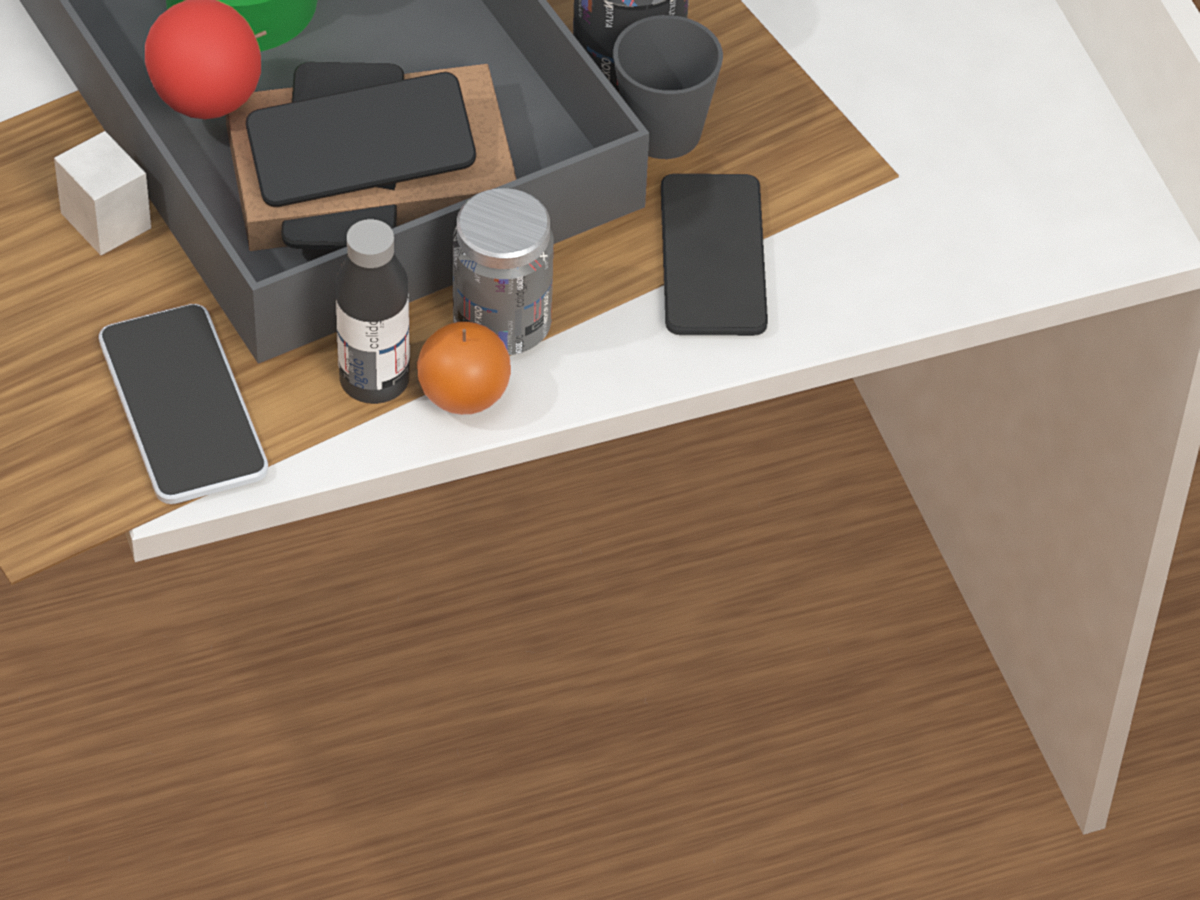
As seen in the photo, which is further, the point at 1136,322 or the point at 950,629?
the point at 950,629

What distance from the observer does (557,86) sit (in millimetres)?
2648

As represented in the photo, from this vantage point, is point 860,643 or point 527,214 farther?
point 860,643

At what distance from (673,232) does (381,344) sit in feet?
0.825

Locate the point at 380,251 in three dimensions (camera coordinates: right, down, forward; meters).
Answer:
(-0.140, -0.127, 2.382)

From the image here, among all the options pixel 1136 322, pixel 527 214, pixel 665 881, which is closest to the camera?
pixel 527 214

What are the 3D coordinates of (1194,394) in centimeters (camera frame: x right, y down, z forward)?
(42.8, -4.0, 268.8)

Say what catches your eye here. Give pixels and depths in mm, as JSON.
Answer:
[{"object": "block", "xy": [102, 193], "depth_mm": 2518}, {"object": "cup", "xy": [668, 79], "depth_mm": 2643}]

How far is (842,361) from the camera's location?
2.528 meters

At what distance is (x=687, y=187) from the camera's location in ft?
8.538

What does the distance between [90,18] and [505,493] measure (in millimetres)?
796

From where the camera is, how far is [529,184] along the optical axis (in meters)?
2.515

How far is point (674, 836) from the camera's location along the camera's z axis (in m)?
3.131

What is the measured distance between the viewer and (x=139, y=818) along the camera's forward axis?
312.7 cm

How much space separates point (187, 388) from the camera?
2477mm

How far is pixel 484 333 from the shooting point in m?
2.455

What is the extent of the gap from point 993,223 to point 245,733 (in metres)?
0.910

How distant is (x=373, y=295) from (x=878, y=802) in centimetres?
93.4
